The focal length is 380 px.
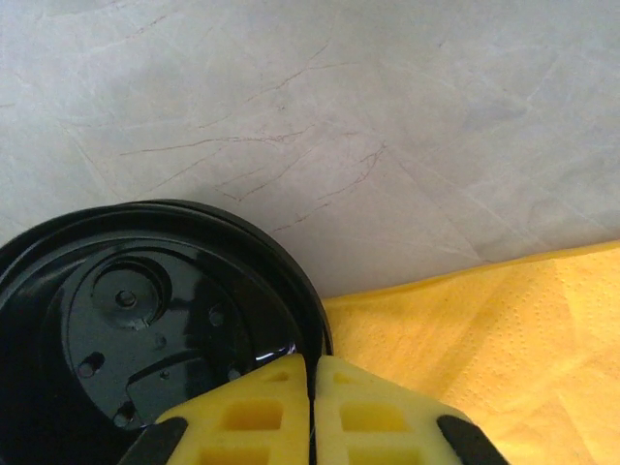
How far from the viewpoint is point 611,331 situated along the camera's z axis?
93 mm

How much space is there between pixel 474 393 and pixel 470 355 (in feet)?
0.038

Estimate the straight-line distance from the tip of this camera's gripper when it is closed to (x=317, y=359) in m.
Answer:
0.004

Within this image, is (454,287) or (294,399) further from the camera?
(454,287)

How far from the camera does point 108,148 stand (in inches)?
4.80

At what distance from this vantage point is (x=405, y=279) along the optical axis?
106 mm

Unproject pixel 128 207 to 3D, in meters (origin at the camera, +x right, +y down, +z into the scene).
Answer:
(-0.040, -0.006, 0.086)

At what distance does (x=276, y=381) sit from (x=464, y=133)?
0.241 feet

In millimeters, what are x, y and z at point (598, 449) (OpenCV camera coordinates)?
(77, 57, 99)

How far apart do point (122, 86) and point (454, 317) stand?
118 mm

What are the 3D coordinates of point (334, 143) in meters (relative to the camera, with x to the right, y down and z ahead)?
(0.008, -0.024, 0.103)

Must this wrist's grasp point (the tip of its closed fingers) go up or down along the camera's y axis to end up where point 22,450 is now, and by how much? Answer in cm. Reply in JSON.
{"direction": "down", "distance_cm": 2.1}

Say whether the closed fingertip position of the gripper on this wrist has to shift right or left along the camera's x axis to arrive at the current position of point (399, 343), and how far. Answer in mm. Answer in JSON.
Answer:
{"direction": "right", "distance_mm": 25}

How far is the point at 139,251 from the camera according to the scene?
0.312ft

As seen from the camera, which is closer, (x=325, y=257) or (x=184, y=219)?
(x=184, y=219)

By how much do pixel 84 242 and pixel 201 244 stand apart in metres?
0.027

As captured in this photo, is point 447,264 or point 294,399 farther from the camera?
point 447,264

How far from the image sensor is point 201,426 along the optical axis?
0.201ft

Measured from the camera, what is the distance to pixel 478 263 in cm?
10.0

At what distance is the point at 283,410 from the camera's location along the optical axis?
0.218ft

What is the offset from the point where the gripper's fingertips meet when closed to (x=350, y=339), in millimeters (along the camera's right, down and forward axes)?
(12, -4, 19)

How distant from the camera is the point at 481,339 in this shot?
0.101 metres

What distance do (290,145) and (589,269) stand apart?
81 millimetres

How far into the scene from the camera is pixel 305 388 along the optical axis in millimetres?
73

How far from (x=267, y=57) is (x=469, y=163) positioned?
60mm
